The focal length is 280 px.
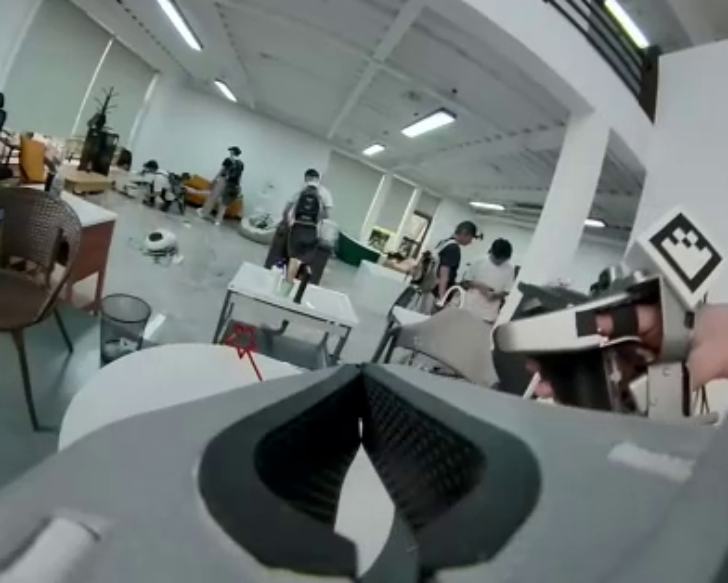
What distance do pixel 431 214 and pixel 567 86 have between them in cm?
380.7

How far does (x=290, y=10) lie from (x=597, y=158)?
118.38 inches

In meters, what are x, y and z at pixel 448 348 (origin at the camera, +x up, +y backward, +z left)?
(-0.283, -1.349, -0.406)

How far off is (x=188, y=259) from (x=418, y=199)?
3896mm

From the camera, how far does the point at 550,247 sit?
174.4cm

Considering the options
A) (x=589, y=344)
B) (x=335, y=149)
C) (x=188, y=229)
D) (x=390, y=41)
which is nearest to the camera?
(x=589, y=344)

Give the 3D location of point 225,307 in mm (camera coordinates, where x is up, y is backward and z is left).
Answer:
(-99, -1354, 697)

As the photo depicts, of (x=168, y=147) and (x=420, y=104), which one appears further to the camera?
(x=168, y=147)

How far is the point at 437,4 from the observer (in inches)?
41.85

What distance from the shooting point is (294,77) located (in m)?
3.27

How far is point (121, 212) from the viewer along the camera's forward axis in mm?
3240

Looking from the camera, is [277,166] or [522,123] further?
[277,166]

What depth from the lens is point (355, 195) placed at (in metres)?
5.06

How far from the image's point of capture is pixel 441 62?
76.83 inches

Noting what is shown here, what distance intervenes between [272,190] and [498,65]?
4.34 metres

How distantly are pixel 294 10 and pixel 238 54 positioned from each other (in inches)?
75.86

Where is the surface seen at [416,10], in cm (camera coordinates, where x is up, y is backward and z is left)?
(180.7, -122.7, -36.0)

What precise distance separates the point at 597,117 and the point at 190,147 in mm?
5944

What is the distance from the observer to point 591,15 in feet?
3.97

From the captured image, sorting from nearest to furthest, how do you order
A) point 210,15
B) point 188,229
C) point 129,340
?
point 129,340, point 210,15, point 188,229

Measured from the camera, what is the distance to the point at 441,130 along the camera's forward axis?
350.7 cm

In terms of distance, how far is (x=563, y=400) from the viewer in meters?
0.21

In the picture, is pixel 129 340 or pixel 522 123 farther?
pixel 522 123
